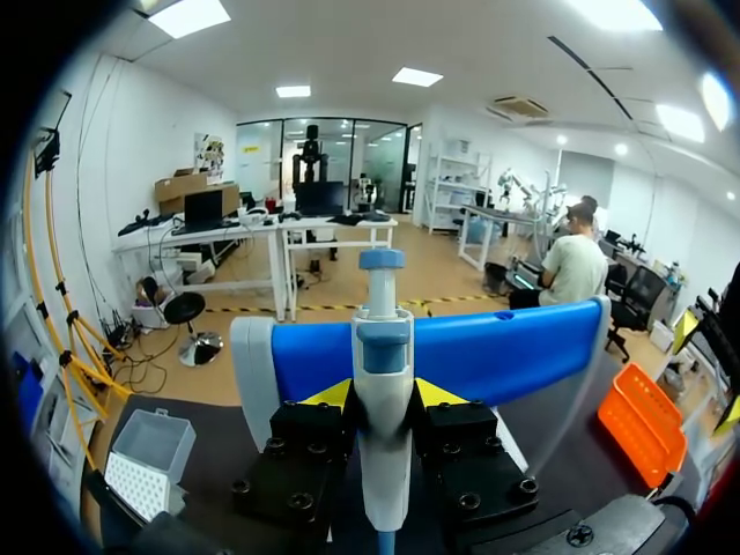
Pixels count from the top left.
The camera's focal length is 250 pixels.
The blue stand at column 508, row 347 or the point at column 436, row 152: which one is nearer the camera? Reply in plain English.
Answer: The blue stand at column 508, row 347, I think.
How far off is the pipette at column 382, row 340 from whoever took this picture? Use m. Reply in plain English.
Answer: That's 0.09 m.
What distance is there between the point at column 500, row 236 and the blue stand at column 508, row 347? Use m. Reply in plain English.
Answer: approx 5.34 m
